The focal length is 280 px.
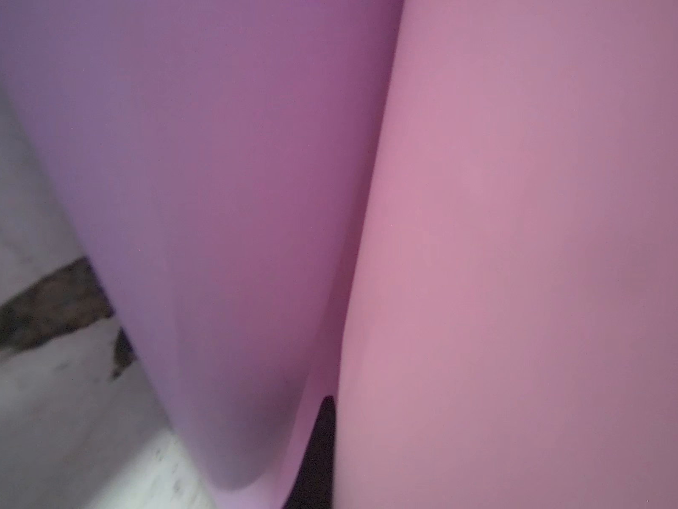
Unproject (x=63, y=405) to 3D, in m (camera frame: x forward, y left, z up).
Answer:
(0.060, 0.057, -0.029)

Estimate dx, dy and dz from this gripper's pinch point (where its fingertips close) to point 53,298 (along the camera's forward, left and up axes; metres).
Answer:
(-0.039, 0.055, 0.042)

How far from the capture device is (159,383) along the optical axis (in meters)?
0.080

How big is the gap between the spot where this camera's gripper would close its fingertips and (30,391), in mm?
75

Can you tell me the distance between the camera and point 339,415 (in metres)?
0.082

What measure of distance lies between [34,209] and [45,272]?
1.1 cm

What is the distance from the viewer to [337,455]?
70 mm

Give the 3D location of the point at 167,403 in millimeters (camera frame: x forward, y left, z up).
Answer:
(83, 49, -40)

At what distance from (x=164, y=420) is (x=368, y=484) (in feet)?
0.193

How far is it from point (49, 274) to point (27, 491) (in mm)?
40

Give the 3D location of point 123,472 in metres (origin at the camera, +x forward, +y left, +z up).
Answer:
(0.072, 0.054, -0.051)

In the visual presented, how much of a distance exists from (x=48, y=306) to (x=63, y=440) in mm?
27

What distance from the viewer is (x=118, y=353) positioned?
6.8 centimetres

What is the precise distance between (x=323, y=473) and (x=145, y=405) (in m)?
0.049

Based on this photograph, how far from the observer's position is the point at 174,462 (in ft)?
0.284

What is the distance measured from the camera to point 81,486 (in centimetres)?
6.5

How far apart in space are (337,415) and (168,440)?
0.162 feet

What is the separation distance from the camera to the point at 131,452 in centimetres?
7.4

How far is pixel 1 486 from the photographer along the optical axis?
5.3cm

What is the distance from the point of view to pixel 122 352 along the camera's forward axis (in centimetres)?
6.9
